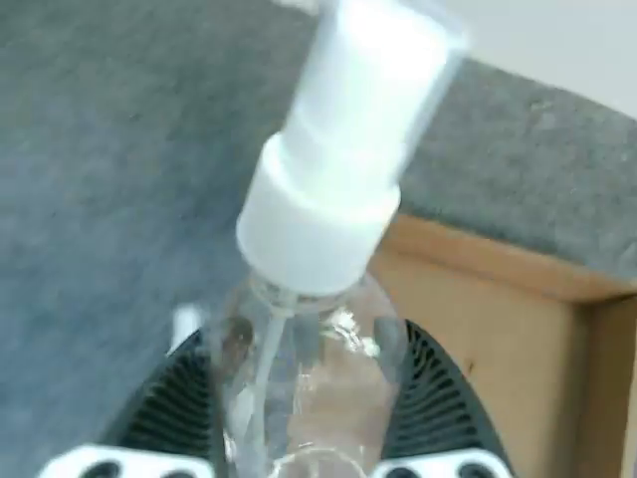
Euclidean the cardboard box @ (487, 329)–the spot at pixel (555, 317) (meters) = 0.041
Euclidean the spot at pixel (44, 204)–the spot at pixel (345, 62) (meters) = 0.319
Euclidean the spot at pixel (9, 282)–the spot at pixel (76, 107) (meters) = 0.137
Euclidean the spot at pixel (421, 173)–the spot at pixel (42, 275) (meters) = 0.259
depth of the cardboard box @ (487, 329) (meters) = 0.266
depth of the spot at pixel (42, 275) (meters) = 0.293
